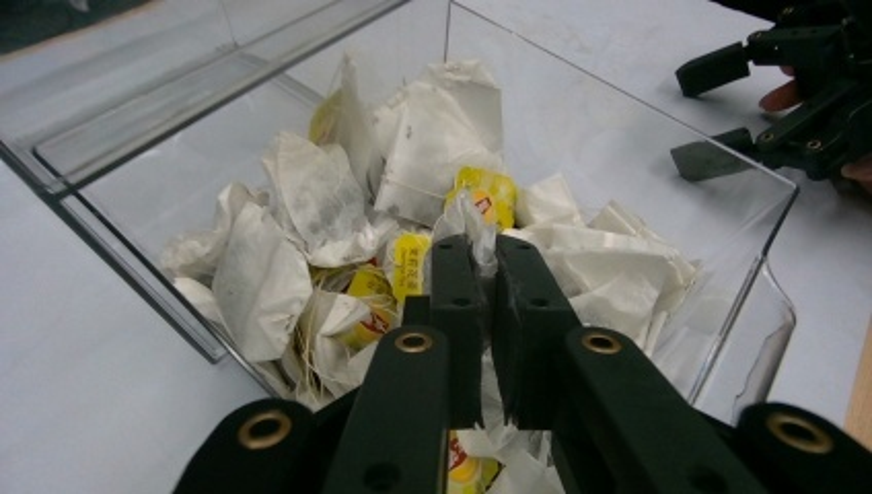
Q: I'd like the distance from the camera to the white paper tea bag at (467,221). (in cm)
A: 12.2 cm
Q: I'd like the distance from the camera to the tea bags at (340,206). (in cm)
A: 16.2 cm
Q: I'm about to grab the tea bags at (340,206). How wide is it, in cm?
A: 3.2 cm
